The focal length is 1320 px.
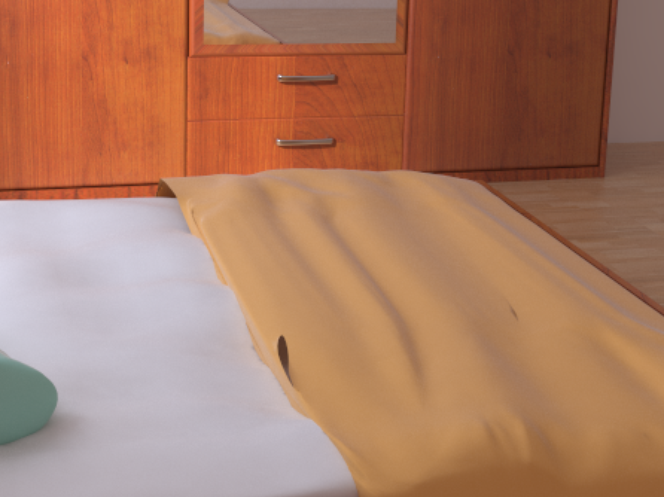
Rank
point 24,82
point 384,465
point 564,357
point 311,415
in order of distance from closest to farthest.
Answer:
point 384,465 < point 311,415 < point 564,357 < point 24,82

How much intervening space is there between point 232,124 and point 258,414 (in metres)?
2.23

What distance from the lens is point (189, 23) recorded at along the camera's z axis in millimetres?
3866

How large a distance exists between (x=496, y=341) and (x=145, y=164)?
2085 mm

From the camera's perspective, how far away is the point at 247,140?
13.2 feet

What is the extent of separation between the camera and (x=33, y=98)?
3.81 meters

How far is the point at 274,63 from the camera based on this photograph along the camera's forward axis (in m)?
3.97

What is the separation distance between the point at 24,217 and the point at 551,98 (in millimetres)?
2076

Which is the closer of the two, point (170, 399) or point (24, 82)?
point (170, 399)

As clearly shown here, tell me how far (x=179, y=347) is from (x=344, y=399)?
33cm

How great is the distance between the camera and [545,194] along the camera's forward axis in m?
4.16

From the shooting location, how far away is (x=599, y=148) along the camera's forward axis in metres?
4.35

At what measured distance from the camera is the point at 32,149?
3.86 m

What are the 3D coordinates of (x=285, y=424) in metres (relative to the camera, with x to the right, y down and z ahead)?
(-0.06, 0.24, 1.82)

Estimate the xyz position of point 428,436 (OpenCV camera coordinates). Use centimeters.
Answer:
(12, 24, 173)

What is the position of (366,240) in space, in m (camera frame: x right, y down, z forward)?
(0.07, -0.02, 2.52)

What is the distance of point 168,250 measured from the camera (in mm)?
2478

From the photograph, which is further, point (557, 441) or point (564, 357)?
point (564, 357)

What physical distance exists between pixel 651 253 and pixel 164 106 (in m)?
1.47

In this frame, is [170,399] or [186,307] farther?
[186,307]

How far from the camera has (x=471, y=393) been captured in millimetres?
1845

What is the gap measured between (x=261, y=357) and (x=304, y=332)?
0.29 ft

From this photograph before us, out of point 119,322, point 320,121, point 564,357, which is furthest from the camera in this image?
point 320,121
